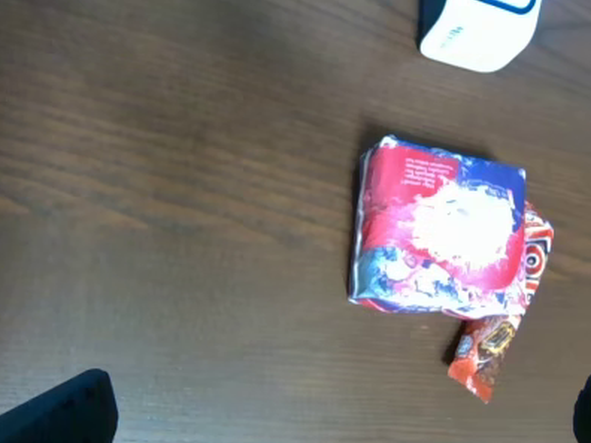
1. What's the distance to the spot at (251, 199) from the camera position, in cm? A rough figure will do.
37
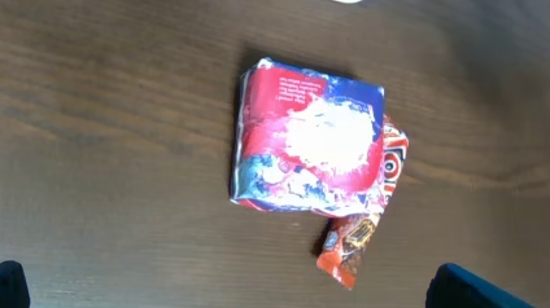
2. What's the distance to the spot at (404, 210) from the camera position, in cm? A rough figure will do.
47
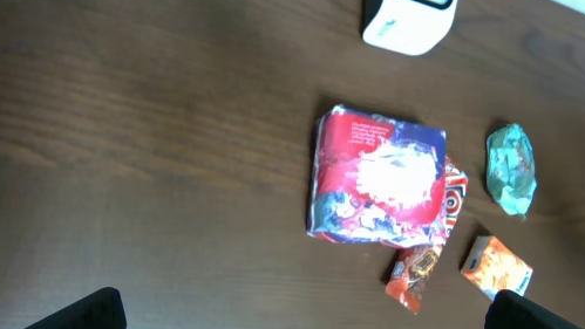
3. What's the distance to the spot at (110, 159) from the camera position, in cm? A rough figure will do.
33
